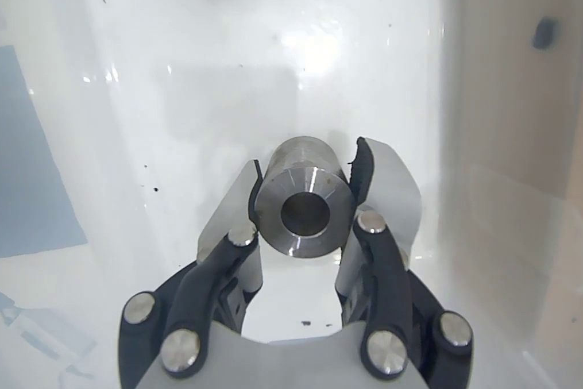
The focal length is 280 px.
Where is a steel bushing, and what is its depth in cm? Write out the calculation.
Position in the image: (302, 209)
Edge pixels: (256, 197), (352, 197)
Span in the image = 352 - 256 = 96 px
Physical span ≈ 3.5 cm
Distance = focal length × physical span / span in the image = 280 × 3.5 / 96 = 10.2 cm
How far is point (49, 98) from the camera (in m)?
0.142
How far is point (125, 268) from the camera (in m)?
0.173
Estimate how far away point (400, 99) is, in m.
0.140
